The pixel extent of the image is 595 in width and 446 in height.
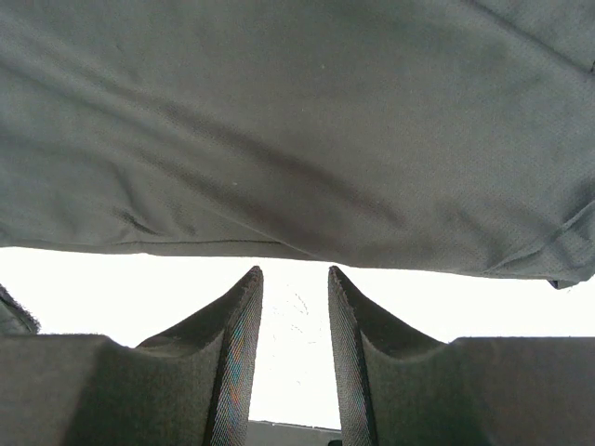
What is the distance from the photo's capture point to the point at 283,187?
18.3 cm

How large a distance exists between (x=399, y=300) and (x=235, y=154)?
0.12 metres

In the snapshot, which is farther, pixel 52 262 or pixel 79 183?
pixel 52 262

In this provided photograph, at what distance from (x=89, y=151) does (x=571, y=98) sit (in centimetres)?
22.3

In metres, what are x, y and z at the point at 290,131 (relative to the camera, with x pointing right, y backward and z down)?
(-0.003, -0.169, -0.044)

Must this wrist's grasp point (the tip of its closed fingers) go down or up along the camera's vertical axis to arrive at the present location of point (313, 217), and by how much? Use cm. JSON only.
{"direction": "up", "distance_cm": 2.4}

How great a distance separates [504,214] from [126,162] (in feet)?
0.62

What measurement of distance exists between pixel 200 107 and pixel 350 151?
0.07 meters

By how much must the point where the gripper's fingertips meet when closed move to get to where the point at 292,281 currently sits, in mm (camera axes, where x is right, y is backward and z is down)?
(-2, -63, 12)

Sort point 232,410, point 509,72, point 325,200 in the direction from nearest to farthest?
point 232,410 < point 509,72 < point 325,200

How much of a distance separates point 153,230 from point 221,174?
5.5 centimetres

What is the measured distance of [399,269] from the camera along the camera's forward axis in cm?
20.1

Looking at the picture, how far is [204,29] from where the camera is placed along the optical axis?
15.1cm

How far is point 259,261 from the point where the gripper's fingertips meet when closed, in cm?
6.1

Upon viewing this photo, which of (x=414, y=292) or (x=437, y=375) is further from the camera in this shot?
(x=414, y=292)

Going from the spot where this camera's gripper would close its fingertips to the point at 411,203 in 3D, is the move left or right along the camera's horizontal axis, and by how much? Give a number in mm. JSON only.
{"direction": "right", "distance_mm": 57}

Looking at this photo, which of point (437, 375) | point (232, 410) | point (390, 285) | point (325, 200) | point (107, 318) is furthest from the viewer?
point (107, 318)

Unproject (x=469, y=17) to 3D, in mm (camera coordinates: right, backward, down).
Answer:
(67, -140, -82)

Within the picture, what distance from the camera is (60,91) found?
0.17m

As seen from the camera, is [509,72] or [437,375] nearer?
[437,375]

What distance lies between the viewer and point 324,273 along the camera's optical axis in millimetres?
207

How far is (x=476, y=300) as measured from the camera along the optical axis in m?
0.21

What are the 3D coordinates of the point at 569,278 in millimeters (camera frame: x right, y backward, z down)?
(144, -191, 27)

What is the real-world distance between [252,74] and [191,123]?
0.121 feet

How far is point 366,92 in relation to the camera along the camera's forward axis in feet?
0.52

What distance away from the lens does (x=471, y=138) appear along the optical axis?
0.534ft

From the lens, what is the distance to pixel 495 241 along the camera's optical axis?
0.19 m
